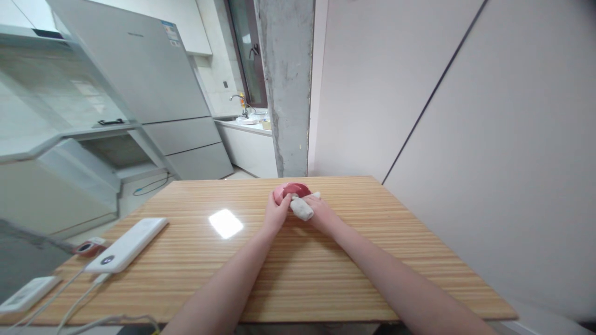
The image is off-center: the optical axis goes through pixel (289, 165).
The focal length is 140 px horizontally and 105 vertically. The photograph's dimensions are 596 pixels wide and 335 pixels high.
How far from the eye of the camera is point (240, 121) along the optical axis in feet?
4.073

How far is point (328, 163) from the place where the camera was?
819mm

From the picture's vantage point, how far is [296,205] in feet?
1.129

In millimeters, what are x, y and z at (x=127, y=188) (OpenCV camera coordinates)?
(-2047, 387, 1819)

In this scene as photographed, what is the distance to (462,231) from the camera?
59.0 centimetres

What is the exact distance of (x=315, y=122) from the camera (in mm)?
668

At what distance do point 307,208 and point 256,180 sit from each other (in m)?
0.329

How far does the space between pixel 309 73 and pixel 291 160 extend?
0.542 meters

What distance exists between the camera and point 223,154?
1.645m

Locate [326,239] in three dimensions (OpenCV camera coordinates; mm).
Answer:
(95, 243, 355)

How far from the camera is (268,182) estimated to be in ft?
1.956

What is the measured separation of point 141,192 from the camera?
5.803ft

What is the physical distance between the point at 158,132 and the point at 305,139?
125.9 cm

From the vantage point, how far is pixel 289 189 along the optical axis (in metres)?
0.433

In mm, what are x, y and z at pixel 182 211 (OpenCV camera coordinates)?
(-371, 211, 505)
